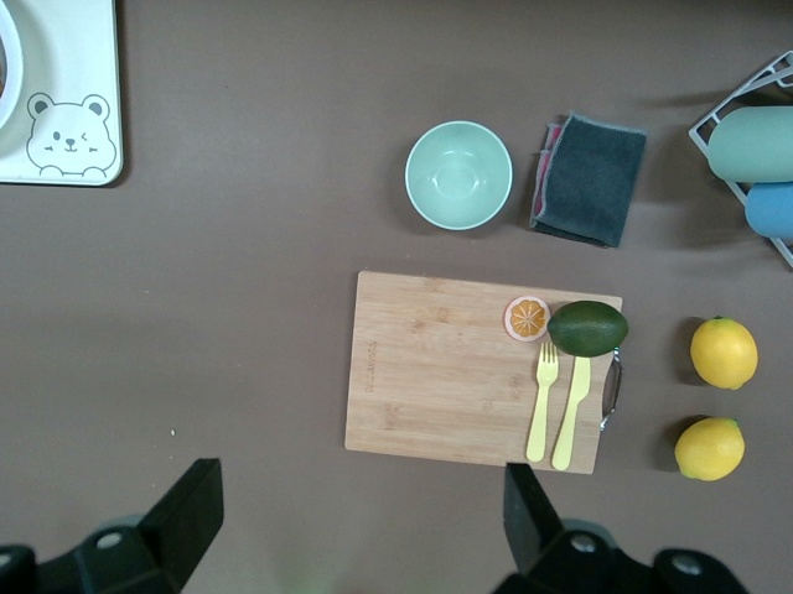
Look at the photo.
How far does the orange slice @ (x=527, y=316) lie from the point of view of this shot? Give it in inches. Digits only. 23.4
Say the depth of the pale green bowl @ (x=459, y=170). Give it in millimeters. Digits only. 576
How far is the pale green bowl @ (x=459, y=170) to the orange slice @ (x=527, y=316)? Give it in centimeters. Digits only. 19.7
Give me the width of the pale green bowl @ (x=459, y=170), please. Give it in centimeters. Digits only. 12.1
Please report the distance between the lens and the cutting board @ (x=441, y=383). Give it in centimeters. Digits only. 61.6
